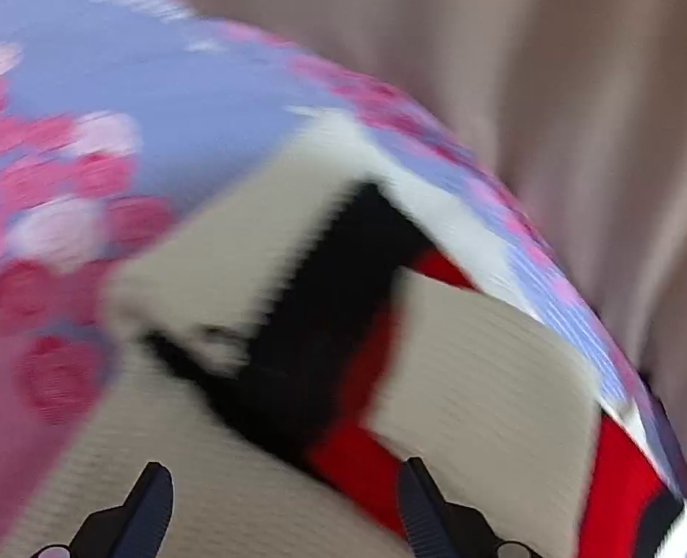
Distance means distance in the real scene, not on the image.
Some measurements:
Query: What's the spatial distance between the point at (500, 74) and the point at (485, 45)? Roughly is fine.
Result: They're about 3 centimetres apart.
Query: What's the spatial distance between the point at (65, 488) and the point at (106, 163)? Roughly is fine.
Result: They're about 14 centimetres apart.
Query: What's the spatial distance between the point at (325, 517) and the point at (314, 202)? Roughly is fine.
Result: They're about 14 centimetres apart.
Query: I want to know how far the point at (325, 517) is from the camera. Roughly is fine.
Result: Estimated at 15 centimetres.
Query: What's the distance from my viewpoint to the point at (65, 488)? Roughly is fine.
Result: That's 11 centimetres.
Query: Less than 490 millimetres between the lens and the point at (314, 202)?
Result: Yes.
